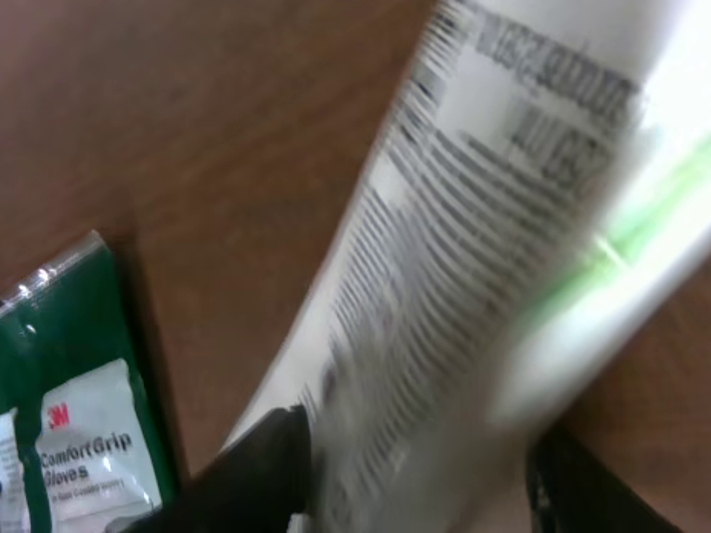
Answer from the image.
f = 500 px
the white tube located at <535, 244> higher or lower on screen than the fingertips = higher
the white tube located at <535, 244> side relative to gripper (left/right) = right
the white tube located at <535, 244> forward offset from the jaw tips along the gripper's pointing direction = 1 centimetre
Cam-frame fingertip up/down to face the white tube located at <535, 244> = up
